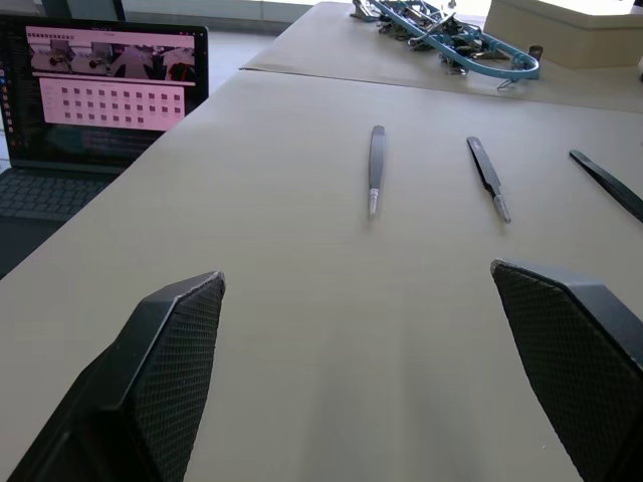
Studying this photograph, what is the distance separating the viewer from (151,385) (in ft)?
0.203

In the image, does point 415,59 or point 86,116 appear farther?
point 86,116

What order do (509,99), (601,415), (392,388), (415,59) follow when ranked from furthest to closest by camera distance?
(415,59), (509,99), (392,388), (601,415)

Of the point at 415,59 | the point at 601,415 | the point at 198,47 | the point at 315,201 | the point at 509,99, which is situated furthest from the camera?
the point at 198,47

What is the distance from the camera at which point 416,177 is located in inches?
9.96

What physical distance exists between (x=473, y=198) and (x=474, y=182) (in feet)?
0.064

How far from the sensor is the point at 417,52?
0.496m

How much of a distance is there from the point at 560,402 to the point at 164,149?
0.268 meters

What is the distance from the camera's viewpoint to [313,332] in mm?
155

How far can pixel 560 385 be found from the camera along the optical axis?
0.244 feet

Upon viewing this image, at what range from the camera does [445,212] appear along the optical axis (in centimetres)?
22.5

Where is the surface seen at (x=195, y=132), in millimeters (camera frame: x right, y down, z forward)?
(-93, -82, 298)

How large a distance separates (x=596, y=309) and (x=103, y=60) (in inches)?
28.44

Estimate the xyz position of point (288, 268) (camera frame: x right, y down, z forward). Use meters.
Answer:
(-0.014, 0.013, 0.183)

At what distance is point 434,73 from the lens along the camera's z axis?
43.2 centimetres

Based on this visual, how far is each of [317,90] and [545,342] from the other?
343 millimetres

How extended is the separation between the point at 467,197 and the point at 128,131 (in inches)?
23.34

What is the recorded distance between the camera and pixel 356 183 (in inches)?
9.61

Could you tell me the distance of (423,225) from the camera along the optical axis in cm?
21.5

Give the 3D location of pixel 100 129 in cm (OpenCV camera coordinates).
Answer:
(-36.0, -18.4, 64.9)

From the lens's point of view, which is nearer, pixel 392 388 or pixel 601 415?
pixel 601 415

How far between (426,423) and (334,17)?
678 millimetres

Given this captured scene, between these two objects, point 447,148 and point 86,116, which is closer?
point 447,148
